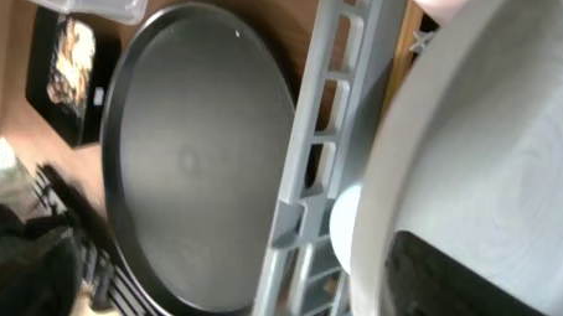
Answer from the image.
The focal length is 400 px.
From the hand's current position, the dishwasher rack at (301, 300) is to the right.
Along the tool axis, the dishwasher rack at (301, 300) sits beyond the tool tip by 122 millimetres.
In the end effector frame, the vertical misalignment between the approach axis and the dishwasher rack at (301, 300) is 166 millimetres down.
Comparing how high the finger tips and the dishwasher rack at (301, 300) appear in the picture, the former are higher.
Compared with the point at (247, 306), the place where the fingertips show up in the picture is higher.
